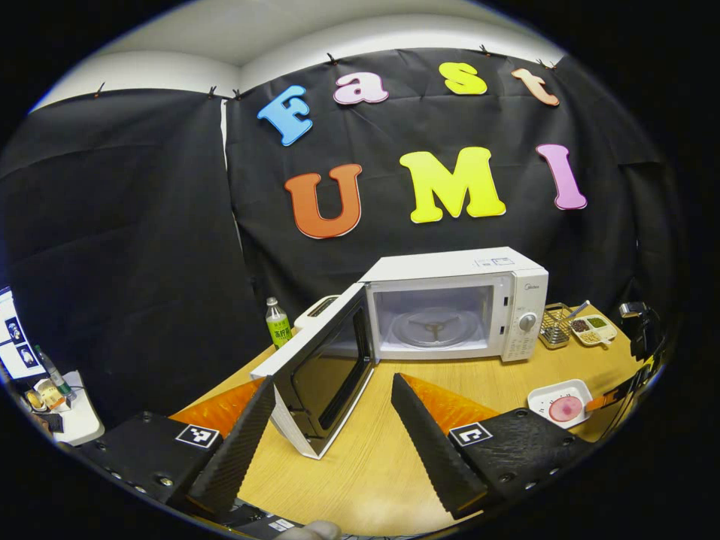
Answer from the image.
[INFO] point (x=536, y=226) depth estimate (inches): 26.1
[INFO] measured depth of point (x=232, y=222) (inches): 32.9
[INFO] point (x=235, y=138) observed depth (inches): 31.2
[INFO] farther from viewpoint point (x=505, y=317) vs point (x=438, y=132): point (x=438, y=132)
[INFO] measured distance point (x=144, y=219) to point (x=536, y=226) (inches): 54.2
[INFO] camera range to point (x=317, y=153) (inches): 31.3
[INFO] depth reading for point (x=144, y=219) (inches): 22.6
